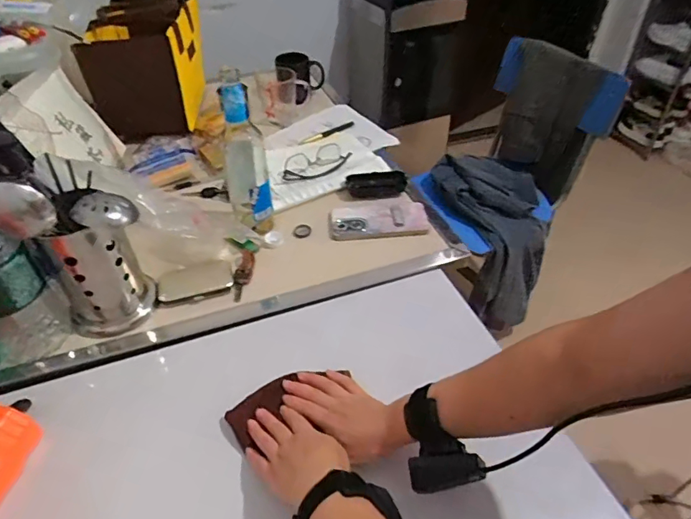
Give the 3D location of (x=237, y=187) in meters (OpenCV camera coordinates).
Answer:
(-0.180, -0.120, 0.810)

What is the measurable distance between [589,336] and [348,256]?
47.6 cm

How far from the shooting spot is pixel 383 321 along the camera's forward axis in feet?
2.433

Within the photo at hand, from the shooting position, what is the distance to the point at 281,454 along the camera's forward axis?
1.656 feet

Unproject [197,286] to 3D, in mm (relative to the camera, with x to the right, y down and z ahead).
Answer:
(-223, 41, 730)

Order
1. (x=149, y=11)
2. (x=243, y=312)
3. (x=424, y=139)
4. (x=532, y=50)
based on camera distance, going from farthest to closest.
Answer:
1. (x=424, y=139)
2. (x=532, y=50)
3. (x=149, y=11)
4. (x=243, y=312)

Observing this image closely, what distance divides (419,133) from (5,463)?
1615mm

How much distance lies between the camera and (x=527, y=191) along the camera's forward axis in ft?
4.586

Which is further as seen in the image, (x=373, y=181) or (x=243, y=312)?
(x=373, y=181)

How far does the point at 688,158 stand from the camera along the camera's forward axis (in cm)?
230.9

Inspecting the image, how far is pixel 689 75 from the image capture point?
2194mm

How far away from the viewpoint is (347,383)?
593 mm

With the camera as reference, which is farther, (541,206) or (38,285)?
(541,206)

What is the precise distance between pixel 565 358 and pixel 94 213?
0.484m

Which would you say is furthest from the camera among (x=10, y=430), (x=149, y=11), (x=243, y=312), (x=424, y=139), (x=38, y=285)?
(x=424, y=139)

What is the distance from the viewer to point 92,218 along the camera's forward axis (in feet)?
1.716

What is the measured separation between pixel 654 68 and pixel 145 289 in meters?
2.358

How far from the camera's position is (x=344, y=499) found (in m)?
0.383

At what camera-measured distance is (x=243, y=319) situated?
0.694 metres

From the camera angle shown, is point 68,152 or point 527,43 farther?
point 527,43

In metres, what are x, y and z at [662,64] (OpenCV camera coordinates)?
(1.374, -0.847, 2.122)

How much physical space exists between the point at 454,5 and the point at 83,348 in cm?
143.7

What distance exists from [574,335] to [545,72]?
115.8 cm
